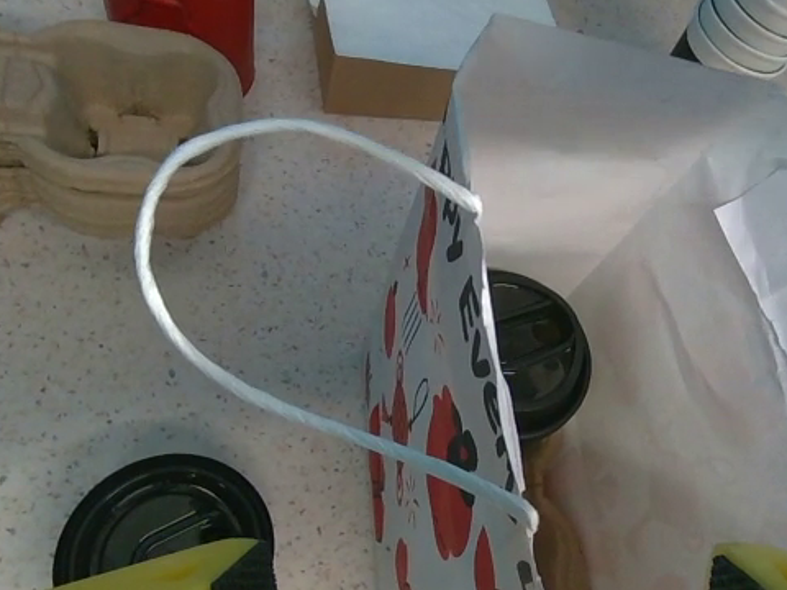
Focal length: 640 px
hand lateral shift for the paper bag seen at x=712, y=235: right 0.092 m
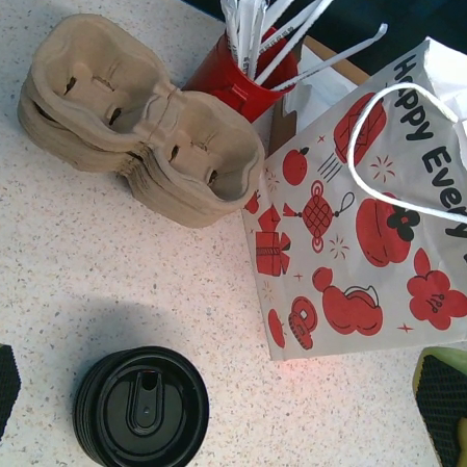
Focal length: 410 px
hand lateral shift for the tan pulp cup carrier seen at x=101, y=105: left 0.103 m
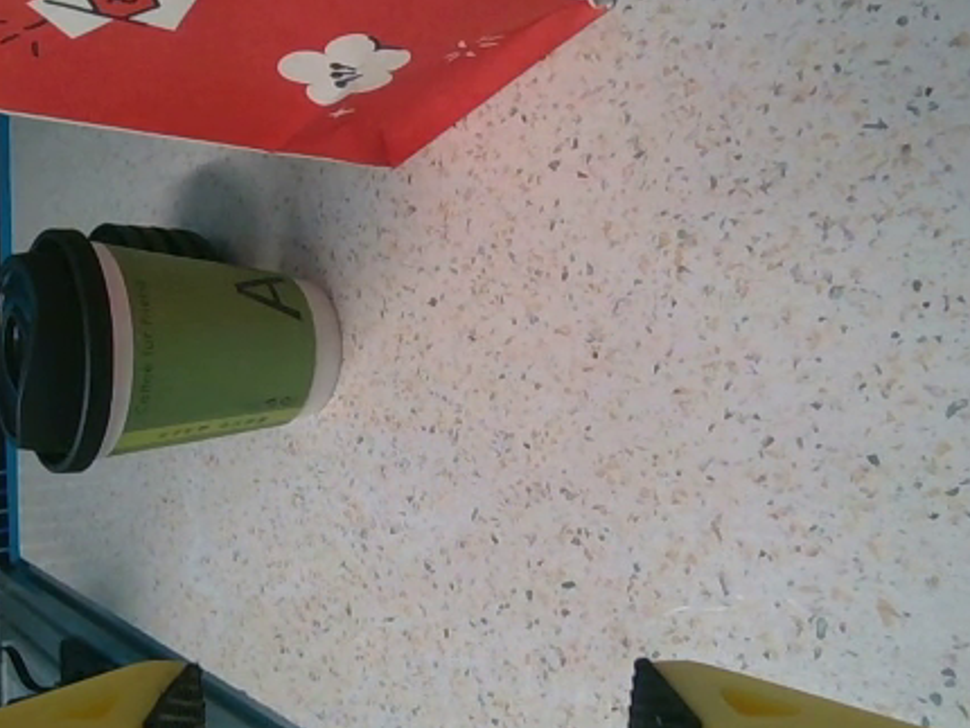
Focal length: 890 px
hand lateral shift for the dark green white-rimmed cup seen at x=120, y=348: left 0.097 m
